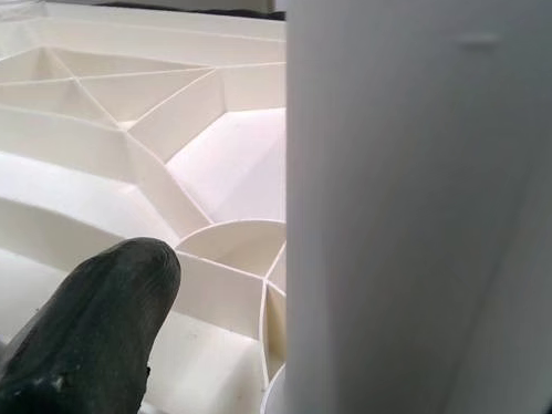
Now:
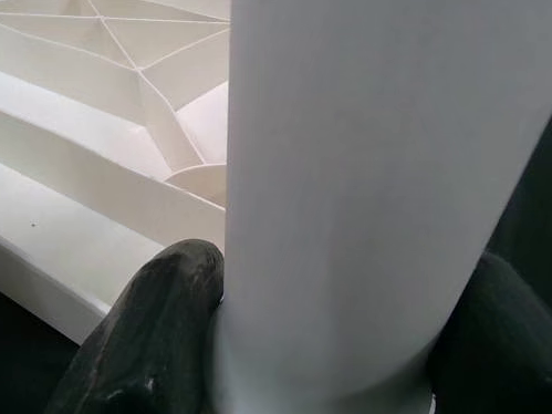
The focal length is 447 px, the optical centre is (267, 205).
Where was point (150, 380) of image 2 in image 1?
on the gripper
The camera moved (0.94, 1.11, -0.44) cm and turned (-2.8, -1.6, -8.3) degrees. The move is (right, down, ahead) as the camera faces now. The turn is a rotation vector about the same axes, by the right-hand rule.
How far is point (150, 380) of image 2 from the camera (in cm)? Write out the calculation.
Same point in image 1: it moves with the camera, so can't triangulate
Depth ≈ 5.5 cm
